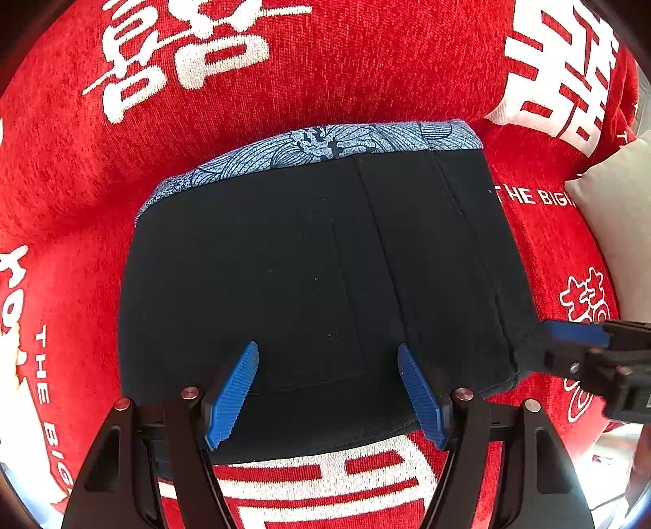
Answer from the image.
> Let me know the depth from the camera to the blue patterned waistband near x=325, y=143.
The depth is 0.160 m.
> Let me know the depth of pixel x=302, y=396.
The depth is 0.110 m.
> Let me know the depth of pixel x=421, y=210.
The depth is 0.148 m.
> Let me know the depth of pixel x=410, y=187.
The depth is 0.153 m.
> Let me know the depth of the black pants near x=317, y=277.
The depth is 0.133 m.
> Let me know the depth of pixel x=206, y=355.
The depth is 0.117 m.
